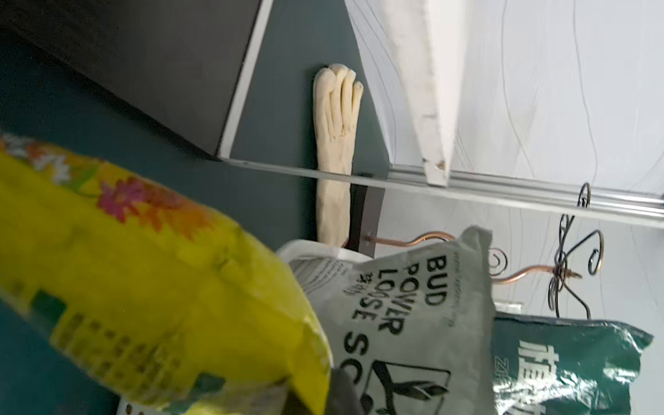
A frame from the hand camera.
range to the point at (623,236): 0.778m
measured depth of the point at (271,173): 0.370m
depth of the point at (230,222): 0.088m
the point at (368,386) vs the point at (495,155) farther: the point at (495,155)
the point at (298,118) vs the point at (567,191) nearer: the point at (298,118)
3D dist the point at (230,222) to the point at (495,155): 0.788m
distance from the point at (368,386) to the point at (298,118): 0.272m
